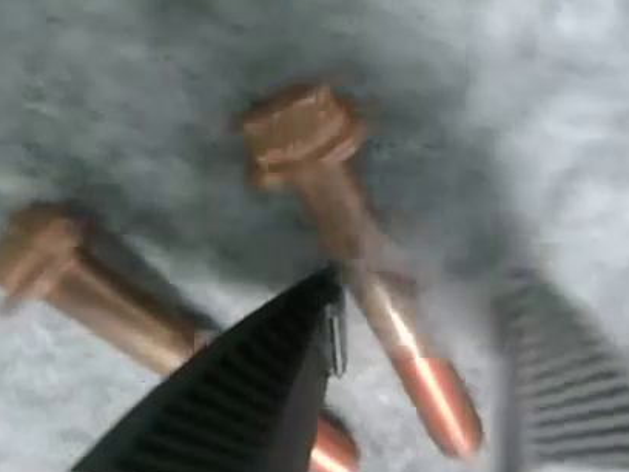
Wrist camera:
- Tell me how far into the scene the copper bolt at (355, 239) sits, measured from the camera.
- Around 11.4 centimetres.
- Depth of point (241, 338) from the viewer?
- That's 11.0 centimetres.
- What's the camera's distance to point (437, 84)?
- The camera is 10.2 centimetres from point (437, 84).
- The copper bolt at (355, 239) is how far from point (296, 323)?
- It comes to 1.7 centimetres.
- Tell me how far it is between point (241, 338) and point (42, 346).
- Around 3.9 centimetres, point to point.
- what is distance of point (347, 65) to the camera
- About 10.2 centimetres from the camera.
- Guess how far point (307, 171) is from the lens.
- 10.7 centimetres.
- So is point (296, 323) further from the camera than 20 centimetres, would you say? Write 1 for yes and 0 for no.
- 0
